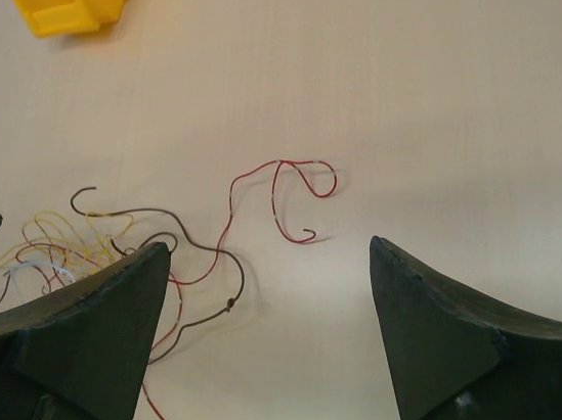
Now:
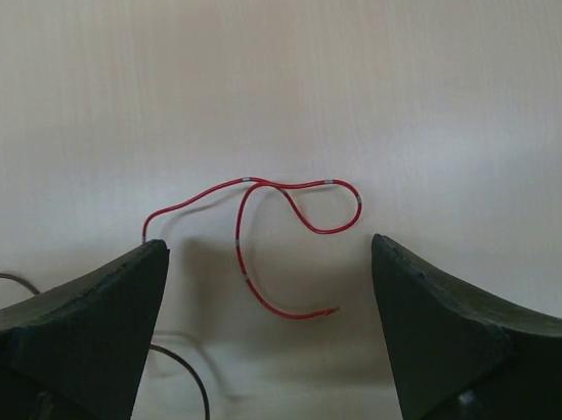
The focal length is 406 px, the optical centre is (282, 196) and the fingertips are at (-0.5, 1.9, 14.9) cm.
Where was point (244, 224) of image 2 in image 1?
[280, 191]
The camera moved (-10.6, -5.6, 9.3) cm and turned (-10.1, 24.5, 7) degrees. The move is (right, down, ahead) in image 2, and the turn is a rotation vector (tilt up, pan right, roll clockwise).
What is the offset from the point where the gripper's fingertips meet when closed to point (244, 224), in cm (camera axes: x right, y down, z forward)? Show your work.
In image 1: (280, 191)
Lens distortion: small
Without the rotation = (280, 191) rotated by (10.1, -24.5, -7) degrees = (87, 125)
Parallax in x = 87 - 244 = -157 px
Pixels from centre = 87 - 282 = -195 px
Depth = (focal length * move right - pixels from centre * move ahead) / parallax = (406 * (-10.6) - (-195) * 9.3) / (-157) = (-4303.6 - (-1813.5)) / (-157) = -2490.1 / (-157) = 15.9 cm
Right of the camera = (x - centre x) * depth / focal length = (244 - 282) * 15.9 / 406 = -1.5 cm
Down from the camera = (y - centre y) * depth / focal length = (224 - 196) * 15.9 / 406 = 1.1 cm
From the fingertips = (right, down, depth) - fingertips = (-1.5, 1.1, 15.9) - (-0.5, 1.9, 14.9) = (-1.0, -0.8, 1.0) cm
Between the fingers? maybe
